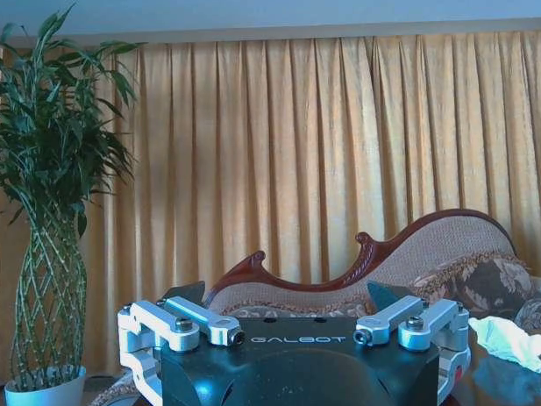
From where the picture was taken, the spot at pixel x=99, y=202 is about two hundred thirty-seven centimetres away.
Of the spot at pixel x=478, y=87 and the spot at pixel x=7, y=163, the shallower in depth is the spot at pixel x=7, y=163.
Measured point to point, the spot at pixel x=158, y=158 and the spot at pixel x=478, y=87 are two hundred thirty-two centimetres apart.
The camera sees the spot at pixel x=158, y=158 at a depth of two hundred forty centimetres.
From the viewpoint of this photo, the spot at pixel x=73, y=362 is one hundred sixty-eight centimetres away.
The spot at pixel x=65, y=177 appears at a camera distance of one hundred sixty-four centimetres.
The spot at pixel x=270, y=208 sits two hundred thirty-eight centimetres from the camera.
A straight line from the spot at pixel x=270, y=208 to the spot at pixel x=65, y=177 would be one hundred twenty-four centimetres long.
